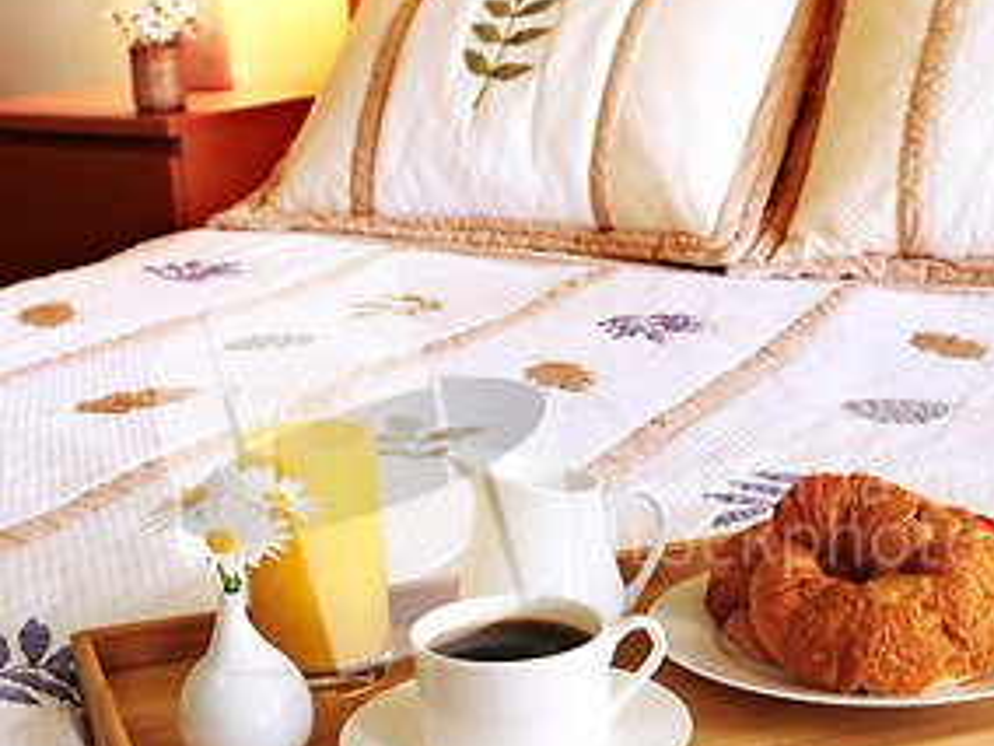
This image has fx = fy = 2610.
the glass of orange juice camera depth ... 1.28 m
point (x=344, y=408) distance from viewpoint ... 1.33 m
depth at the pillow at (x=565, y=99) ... 2.64 m
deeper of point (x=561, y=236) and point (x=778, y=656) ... Point (x=561, y=236)
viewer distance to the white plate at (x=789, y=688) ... 1.23 m
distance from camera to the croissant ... 1.21 m
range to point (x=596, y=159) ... 2.61 m
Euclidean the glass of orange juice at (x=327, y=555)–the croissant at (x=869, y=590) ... 0.27 m
